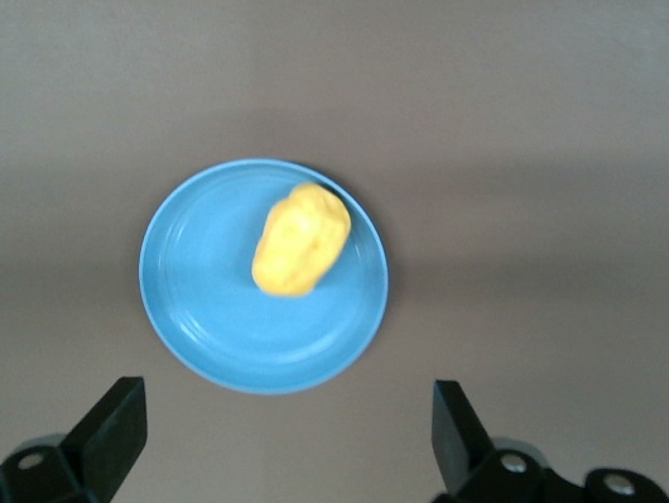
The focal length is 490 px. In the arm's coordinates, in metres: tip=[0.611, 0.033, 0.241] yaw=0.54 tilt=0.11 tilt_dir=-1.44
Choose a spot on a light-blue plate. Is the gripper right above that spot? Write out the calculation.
Light-blue plate: at (251, 340)
Where the gripper would land: (320, 238)
Offset right in the image ≈ -0.062 m
Offset up in the image ≈ -0.103 m
Image right, in the arm's axes = (cos(yaw), sin(yaw)) = (cos(0.54), sin(0.54)) = (0.858, 0.514)
Image up, in the arm's axes = (-sin(yaw), cos(yaw)) = (-0.514, 0.858)
Move = offset right × image right + offset up × image up = -0.062 × (0.858, 0.514) + (-0.103) × (-0.514, 0.858) = (0.000, -0.120) m
Target = tip + move = (0.611, 0.033) + (0.000, -0.120) = (0.611, -0.087) m
Length of the move = √(0.000² + (-0.120)²) = 0.120 m
Lined up (within 0.02 m)? 0.120 ≥ 0.02, so no
